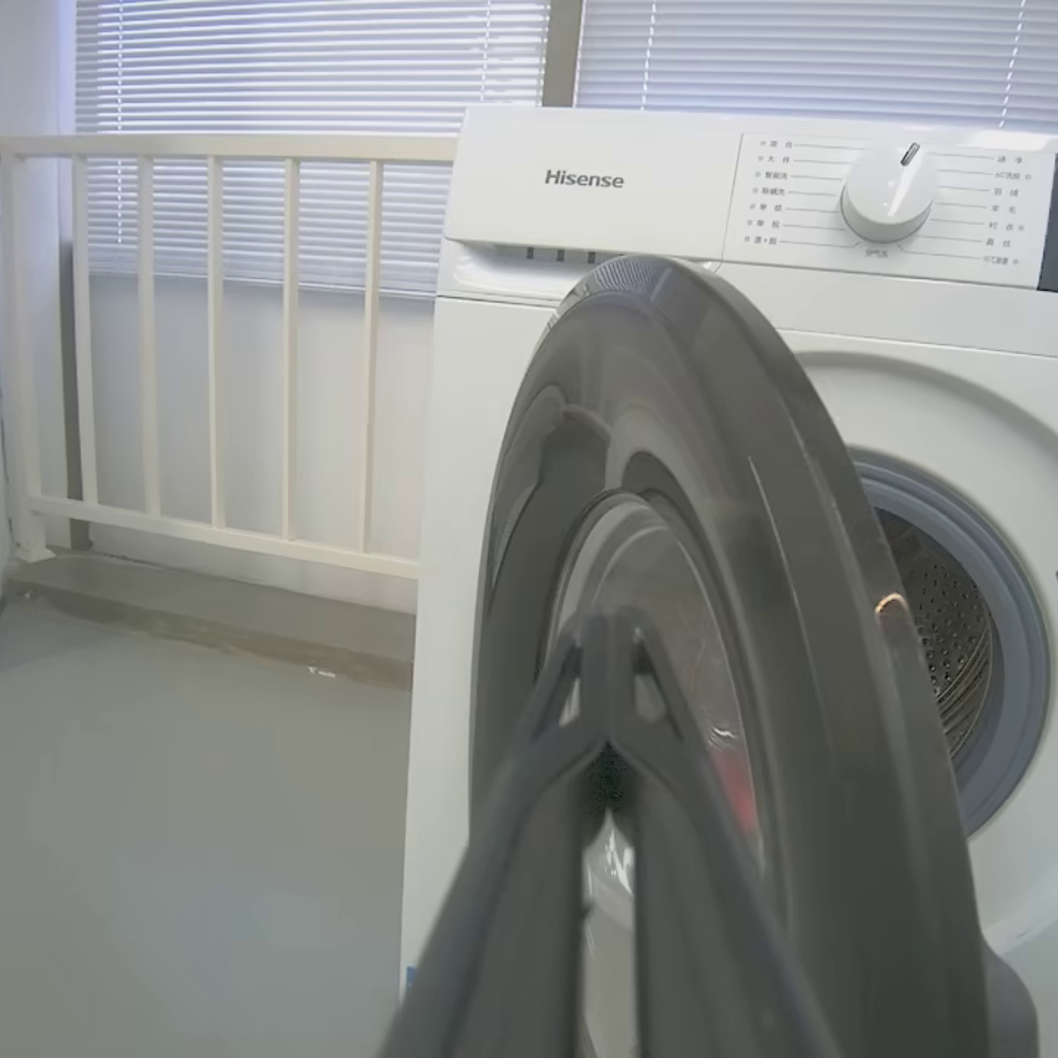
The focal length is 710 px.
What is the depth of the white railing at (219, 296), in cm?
143.9
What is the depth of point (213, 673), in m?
1.49
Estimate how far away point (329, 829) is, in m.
1.03
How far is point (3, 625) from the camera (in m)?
1.62
